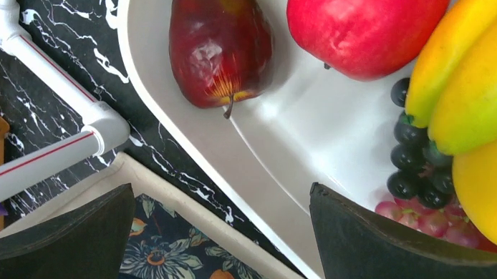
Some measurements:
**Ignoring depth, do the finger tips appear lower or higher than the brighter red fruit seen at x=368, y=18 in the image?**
lower

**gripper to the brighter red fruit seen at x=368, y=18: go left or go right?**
right

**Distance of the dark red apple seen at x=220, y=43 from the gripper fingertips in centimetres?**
8.9 centimeters

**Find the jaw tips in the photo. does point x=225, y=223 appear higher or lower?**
lower

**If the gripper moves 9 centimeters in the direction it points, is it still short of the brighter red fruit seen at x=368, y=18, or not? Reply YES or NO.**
NO

